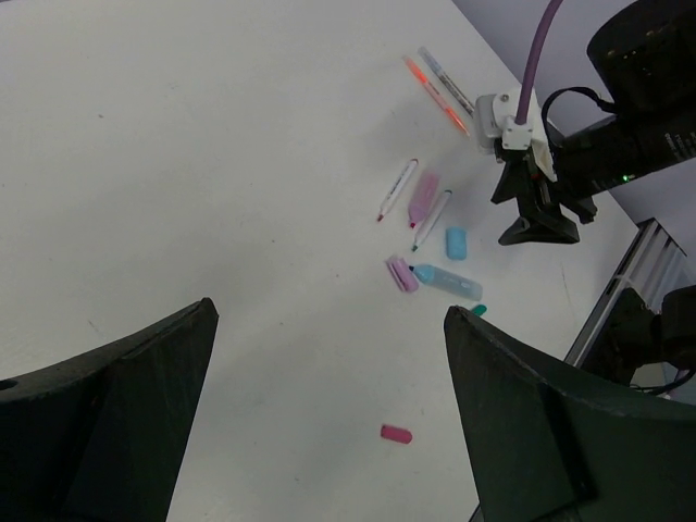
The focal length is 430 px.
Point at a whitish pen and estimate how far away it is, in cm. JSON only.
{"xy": [446, 78], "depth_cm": 64.1}
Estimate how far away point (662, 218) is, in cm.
74.6
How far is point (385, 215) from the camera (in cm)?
51.6
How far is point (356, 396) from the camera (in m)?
0.430
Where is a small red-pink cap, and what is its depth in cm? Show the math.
Pixel: (395, 434)
Opposite edges: (381, 430), (412, 438)
Size in the image = sqrt((412 - 381)^2 + (438 - 430)^2) = 32 px
True size: about 3.4 cm
Distance = focal length * true size / size in the image = 430 * 3.4 / 32 = 45.7 cm
